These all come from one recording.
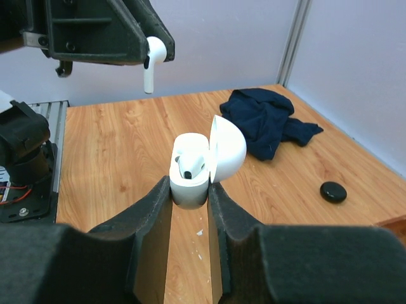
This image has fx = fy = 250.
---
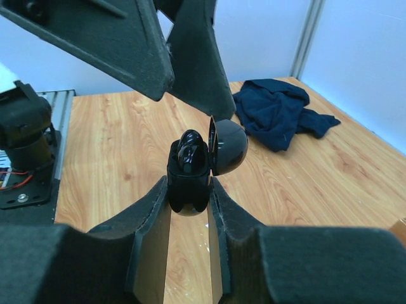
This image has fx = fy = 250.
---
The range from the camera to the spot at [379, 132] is 62 centimetres.
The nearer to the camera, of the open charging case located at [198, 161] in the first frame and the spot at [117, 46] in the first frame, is the open charging case located at [198, 161] in the first frame.
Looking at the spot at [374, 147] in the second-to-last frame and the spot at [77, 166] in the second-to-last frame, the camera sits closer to the spot at [77, 166] in the second-to-last frame.
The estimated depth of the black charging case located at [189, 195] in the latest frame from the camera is 11 centimetres.
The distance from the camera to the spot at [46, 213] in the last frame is 38 centimetres.
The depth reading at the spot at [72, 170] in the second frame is 46 centimetres.
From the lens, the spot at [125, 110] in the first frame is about 69 centimetres away.
